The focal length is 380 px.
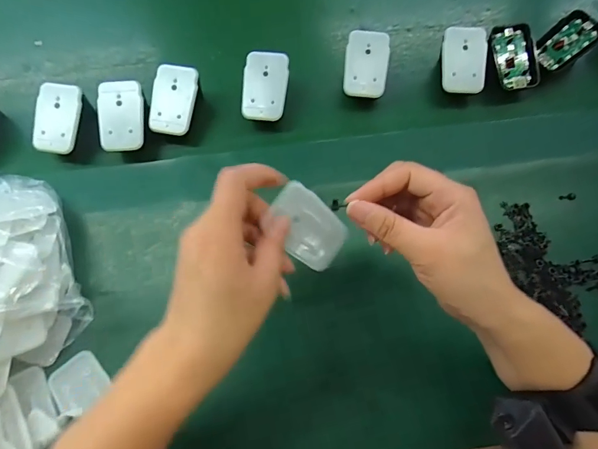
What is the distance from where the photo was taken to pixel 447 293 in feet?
0.765

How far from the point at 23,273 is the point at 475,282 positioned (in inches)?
13.28

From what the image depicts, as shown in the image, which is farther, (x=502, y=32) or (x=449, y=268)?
(x=502, y=32)

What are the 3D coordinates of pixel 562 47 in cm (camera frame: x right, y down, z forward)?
(27.8, -18.6, 39.3)

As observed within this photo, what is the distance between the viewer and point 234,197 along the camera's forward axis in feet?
0.711

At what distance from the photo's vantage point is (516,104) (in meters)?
0.415

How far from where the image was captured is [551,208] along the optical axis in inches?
14.37

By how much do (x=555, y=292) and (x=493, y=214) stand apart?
0.088 meters

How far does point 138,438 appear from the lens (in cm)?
21.3

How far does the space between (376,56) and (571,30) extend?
8.24 inches

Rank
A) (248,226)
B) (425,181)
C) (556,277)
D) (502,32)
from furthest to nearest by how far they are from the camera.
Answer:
(502,32) > (556,277) > (248,226) > (425,181)

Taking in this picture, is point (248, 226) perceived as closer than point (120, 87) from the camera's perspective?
Yes

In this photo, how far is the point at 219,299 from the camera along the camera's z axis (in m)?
0.207

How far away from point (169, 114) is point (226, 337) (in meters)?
0.260

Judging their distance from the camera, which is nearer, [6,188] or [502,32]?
[6,188]

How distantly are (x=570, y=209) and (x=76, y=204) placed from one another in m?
0.484

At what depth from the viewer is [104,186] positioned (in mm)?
386

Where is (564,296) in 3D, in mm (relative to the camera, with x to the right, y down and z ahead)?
(240, 65, 337)

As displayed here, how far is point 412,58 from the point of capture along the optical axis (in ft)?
1.397

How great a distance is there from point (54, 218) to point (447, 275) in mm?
334

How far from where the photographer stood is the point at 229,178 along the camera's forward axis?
0.713ft

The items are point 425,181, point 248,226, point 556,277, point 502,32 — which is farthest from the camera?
point 502,32

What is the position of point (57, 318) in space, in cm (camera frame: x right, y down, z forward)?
(-21.1, 8.2, 33.5)
